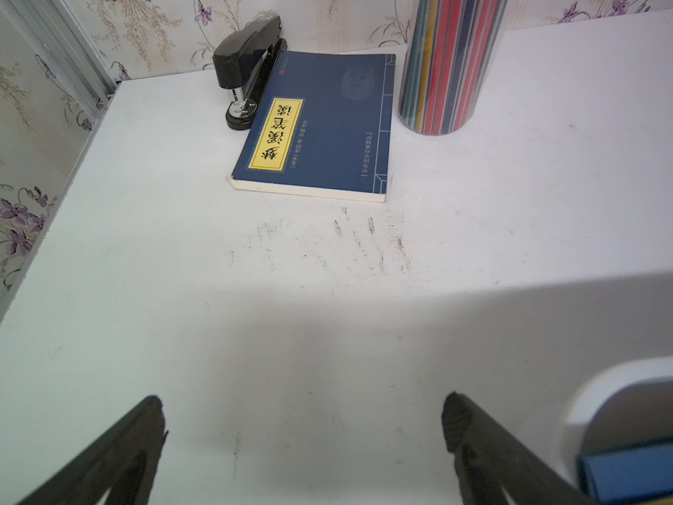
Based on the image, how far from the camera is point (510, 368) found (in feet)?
0.55

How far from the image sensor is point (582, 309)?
18.3 cm

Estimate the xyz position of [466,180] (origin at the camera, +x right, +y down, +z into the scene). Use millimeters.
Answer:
(101, -53, 234)

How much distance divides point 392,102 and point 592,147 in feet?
0.53

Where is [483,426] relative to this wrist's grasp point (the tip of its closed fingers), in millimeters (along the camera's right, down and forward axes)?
(49, -5, -13)

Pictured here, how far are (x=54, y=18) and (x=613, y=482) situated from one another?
0.53 meters

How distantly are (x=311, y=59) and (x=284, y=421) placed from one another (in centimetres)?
32.7

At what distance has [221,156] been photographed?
0.26 meters

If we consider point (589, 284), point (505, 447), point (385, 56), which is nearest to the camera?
point (505, 447)

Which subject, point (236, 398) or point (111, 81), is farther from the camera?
point (111, 81)

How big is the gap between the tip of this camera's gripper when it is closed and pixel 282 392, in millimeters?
76

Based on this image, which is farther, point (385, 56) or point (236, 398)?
point (385, 56)

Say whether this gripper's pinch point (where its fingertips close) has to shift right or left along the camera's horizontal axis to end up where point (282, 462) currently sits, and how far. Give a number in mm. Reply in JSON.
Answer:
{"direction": "left", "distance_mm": 20}

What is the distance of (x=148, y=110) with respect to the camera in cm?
29.6

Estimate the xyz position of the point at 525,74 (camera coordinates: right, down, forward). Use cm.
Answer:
(18.4, -16.4, 29.5)

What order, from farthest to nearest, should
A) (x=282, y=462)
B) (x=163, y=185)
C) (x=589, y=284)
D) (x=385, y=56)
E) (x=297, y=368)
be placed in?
(x=385, y=56) → (x=163, y=185) → (x=589, y=284) → (x=297, y=368) → (x=282, y=462)

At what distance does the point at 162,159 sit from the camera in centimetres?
26.0

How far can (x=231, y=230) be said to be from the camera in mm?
218

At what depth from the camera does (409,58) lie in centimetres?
22.9

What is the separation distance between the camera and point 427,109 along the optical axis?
0.24 m

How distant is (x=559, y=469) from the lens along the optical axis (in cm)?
9.3

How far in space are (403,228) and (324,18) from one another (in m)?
0.28

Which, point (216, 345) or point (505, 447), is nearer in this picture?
point (505, 447)

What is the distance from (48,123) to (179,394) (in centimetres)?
35.2

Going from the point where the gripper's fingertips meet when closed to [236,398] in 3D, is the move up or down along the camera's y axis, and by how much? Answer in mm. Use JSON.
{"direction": "down", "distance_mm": 31}

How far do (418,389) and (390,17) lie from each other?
37.5 centimetres

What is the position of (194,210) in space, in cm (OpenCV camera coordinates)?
(-12.1, -3.4, 23.0)
